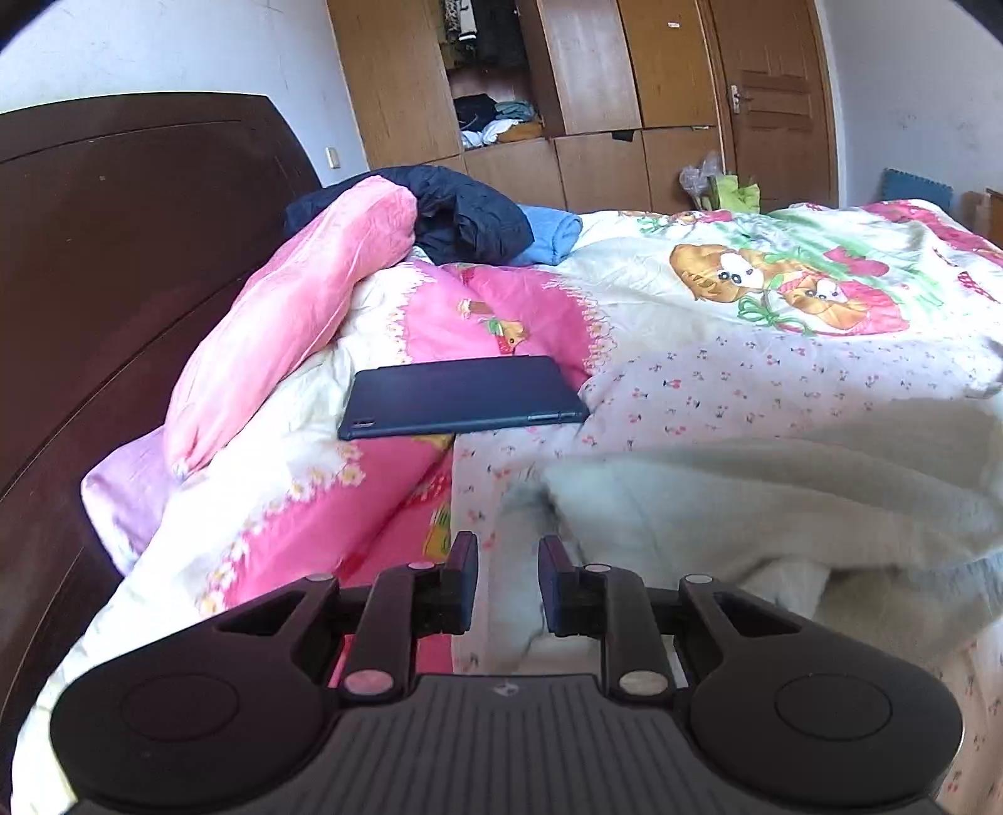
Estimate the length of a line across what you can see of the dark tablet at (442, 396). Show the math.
Real size ≈ 23.4 cm
Edges: (347, 404), (571, 387)
Size in the image = √((571 - 347)² + (404 - 387)²) = 225 px
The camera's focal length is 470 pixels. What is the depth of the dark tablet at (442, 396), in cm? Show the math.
Depth = focal length × real size / size in the image = 470 × 23.4 / 225 = 48.9 cm
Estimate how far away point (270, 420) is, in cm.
39.6
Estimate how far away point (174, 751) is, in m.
0.037
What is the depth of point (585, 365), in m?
0.496
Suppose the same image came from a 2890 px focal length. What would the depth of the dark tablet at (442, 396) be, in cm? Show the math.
Depth = focal length × real size / size in the image = 2890 × 23.4 / 225 = 300.6 cm
